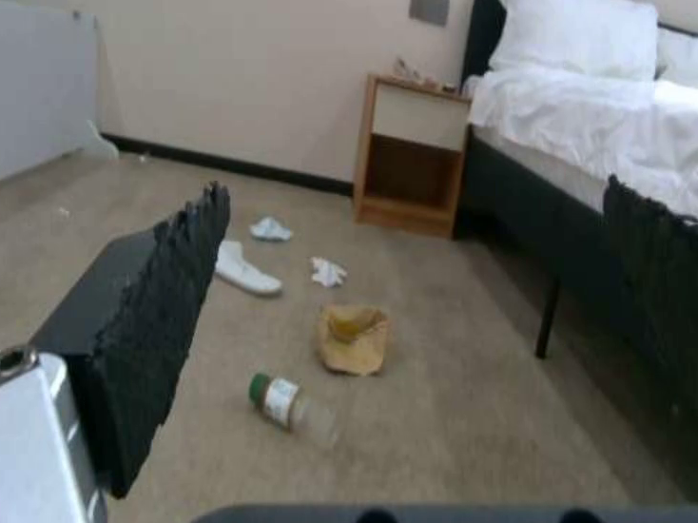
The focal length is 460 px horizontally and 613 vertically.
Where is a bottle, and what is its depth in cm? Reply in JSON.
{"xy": [281, 401], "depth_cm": 79.7}
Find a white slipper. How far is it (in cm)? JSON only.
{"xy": [234, 268], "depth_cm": 122.0}
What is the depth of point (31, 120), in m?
1.51
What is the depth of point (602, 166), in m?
0.97
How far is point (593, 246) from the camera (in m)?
1.03
